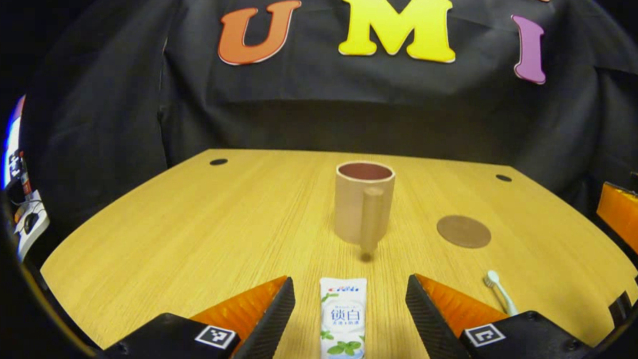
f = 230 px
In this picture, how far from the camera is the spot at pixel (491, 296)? Estimated at 16.8 cm.
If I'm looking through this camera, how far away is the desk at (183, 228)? I'd say 31.6 cm.
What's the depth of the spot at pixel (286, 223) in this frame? It's about 33.9 cm away.
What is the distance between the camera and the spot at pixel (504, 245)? Estimated at 24.6 cm.
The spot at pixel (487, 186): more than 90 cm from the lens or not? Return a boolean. False
